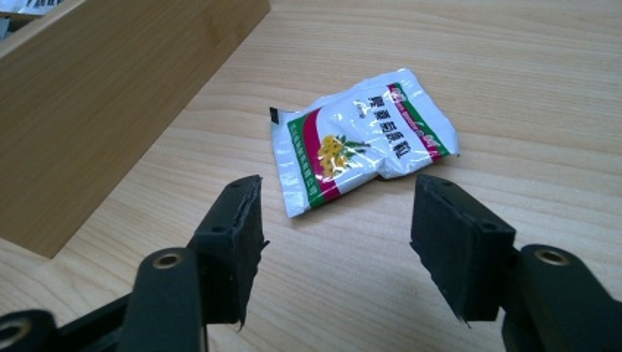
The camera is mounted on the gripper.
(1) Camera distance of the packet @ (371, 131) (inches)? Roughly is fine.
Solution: 6 inches
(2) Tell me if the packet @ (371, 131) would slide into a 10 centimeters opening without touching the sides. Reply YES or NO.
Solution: YES
